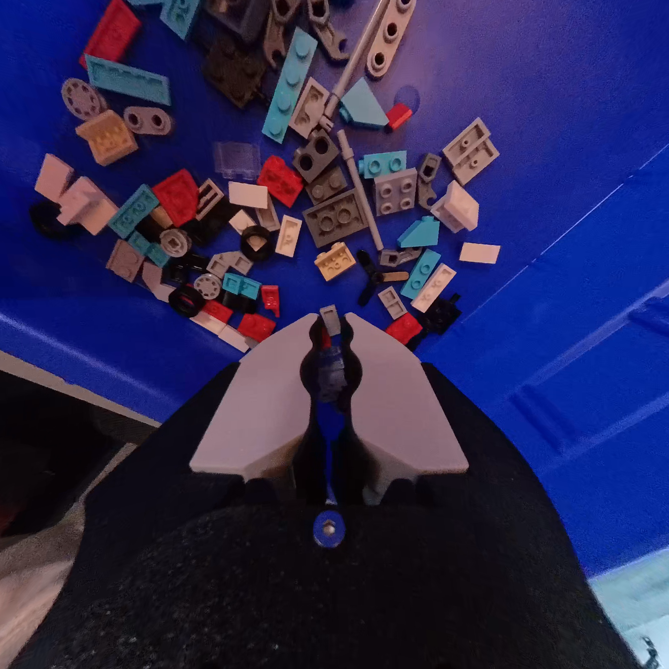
Which would the camera see as farther away: the surface at x=59, y=480 or the surface at x=24, y=225? Use a full sentence.
Of the surface at x=59, y=480 and the surface at x=24, y=225, the more distant from the viewpoint is the surface at x=59, y=480.

Which would the camera see as farther away: the surface at x=586, y=526 or the surface at x=397, y=294? Use a full sentence.
Of the surface at x=586, y=526 and the surface at x=397, y=294, the more distant from the viewpoint is the surface at x=397, y=294.

Which would the camera see as farther away: the surface at x=428, y=16 or the surface at x=548, y=152? Use a full sentence.
Of the surface at x=428, y=16 and the surface at x=548, y=152, the more distant from the viewpoint is the surface at x=548, y=152.

Determine the distance from the surface at x=59, y=480 to the surface at x=133, y=475. Use a full sentence.
The vector from the surface at x=59, y=480 to the surface at x=133, y=475 has a length of 0.352 metres.

Looking at this photo, what's the depth of the surface at x=133, y=475? Use a full sentence.
The surface at x=133, y=475 has a depth from the camera of 0.061 metres.

How far is the surface at x=397, y=294 located from the surface at x=548, y=152? Use a full sentence.
The straight-line distance between the surface at x=397, y=294 and the surface at x=548, y=152 is 0.082 metres.

Distance, the surface at x=428, y=16 to the surface at x=24, y=225? Use a full sentence.
The actual distance between the surface at x=428, y=16 and the surface at x=24, y=225 is close to 0.162 metres.

